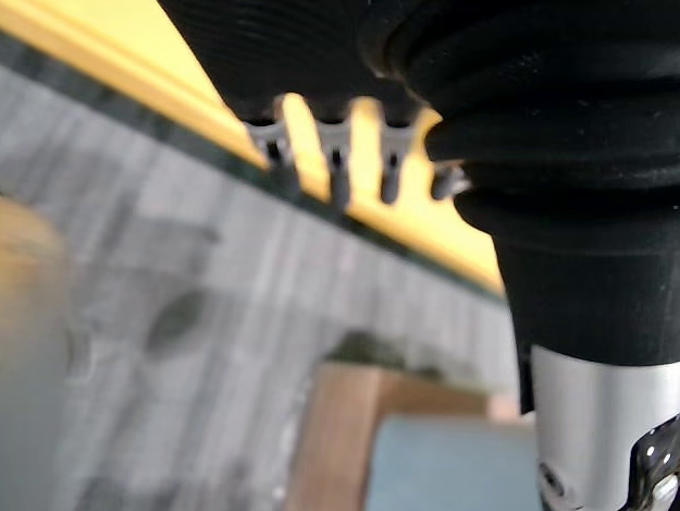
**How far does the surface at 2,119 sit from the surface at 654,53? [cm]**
About 61.2 cm

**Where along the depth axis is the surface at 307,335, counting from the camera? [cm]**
About 60.5 cm

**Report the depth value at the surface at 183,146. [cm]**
About 54.3 cm

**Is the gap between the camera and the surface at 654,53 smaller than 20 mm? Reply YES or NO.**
NO

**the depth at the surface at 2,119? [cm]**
About 42.2 cm

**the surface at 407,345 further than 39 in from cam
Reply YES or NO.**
NO

